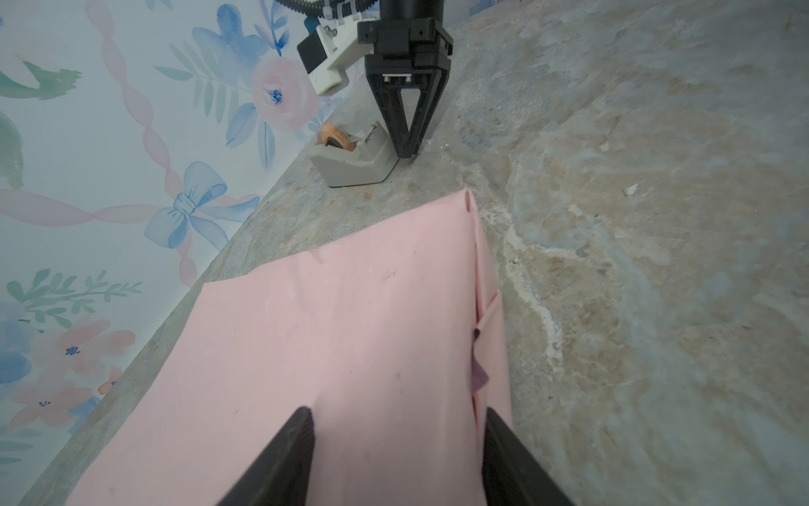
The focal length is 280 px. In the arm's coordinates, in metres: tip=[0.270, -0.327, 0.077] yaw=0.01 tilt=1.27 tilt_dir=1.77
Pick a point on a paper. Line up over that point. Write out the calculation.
Paper: at (328, 328)
Where the gripper would land: (395, 423)
Error right in the image ≈ -0.027 m
Error up in the image ≈ 0.036 m
Image right, in the arm's axes = (cos(yaw), sin(yaw)) = (cos(0.01), sin(0.01)) = (1.000, 0.010)
Image up, in the arm's axes = (-sin(yaw), cos(yaw)) = (-0.010, 1.000)
Move = error right · image right + error up · image up = -0.027 · (1.000, 0.010) + 0.036 · (-0.010, 1.000) = (-0.027, 0.036) m
Goal = tip + move = (0.270, -0.327) + (-0.027, 0.036) = (0.243, -0.291) m
Distance to move = √((-0.027)² + 0.036²) = 0.045 m
Lined up to begin with (within 0.02 m)? 0.045 ≥ 0.02, so no
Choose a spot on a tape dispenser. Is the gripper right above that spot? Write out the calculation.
Tape dispenser: at (355, 166)
Where the gripper would land: (395, 423)
Error right in the image ≈ -0.074 m
Error up in the image ≈ 0.270 m
Image right, in the arm's axes = (cos(yaw), sin(yaw)) = (cos(0.01), sin(0.01)) = (1.000, 0.010)
Image up, in the arm's axes = (-sin(yaw), cos(yaw)) = (-0.010, 1.000)
Move = error right · image right + error up · image up = -0.074 · (1.000, 0.010) + 0.270 · (-0.010, 1.000) = (-0.077, 0.269) m
Goal = tip + move = (0.270, -0.327) + (-0.077, 0.269) = (0.193, -0.058) m
Distance to move = √((-0.077)² + 0.269²) = 0.280 m
Lined up (within 0.02 m)? 0.280 ≥ 0.02, so no
